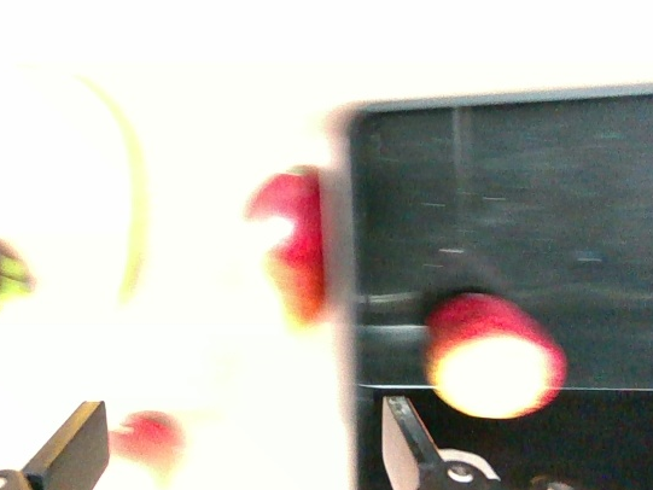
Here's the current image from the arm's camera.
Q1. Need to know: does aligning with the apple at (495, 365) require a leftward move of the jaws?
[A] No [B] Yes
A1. A

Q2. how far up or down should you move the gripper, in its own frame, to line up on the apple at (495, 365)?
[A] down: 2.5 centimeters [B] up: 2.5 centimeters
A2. A

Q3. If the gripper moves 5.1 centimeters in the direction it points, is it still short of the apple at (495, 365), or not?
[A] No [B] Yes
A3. B

